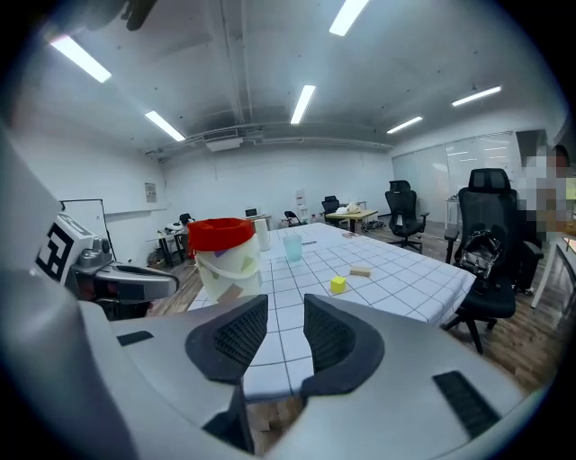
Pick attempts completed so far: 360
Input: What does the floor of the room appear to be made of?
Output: Wood or wood-look planks.
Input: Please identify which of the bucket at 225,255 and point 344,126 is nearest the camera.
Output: the bucket at 225,255
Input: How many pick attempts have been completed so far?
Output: So far, 360 pick attempts have been completed.
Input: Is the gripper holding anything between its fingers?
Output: No, it's empty.
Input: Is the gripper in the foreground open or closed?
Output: The gripper is open, with a gap between its two fingers.
